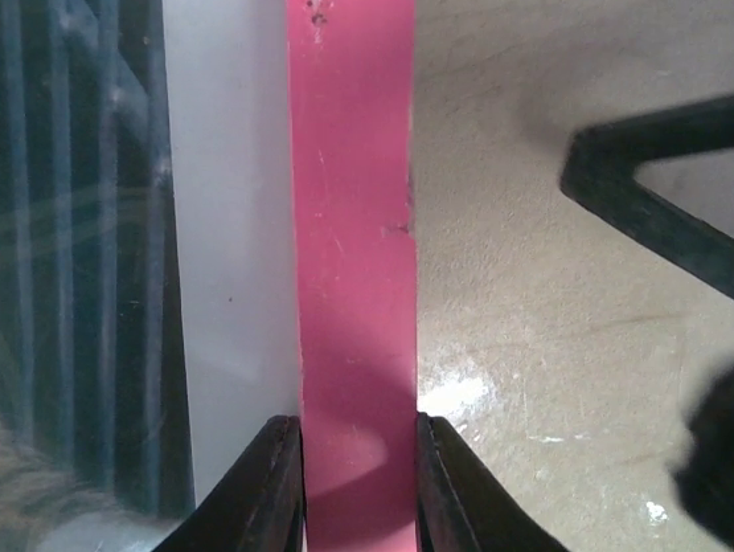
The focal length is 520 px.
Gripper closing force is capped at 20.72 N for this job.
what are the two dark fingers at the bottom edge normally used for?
They're normally used for gripping and holding objects.

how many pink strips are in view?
There is one pink strip.

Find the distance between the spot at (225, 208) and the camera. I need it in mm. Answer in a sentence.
The estimated depth of the spot at (225, 208) from the camera is 110 millimetres.

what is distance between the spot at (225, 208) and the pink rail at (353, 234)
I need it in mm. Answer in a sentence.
The pink rail at (353, 234) lies at a distance from the spot at (225, 208) of about 41 millimetres.

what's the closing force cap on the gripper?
20.72 N

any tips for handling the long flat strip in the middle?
Grip it gently by its long edges.

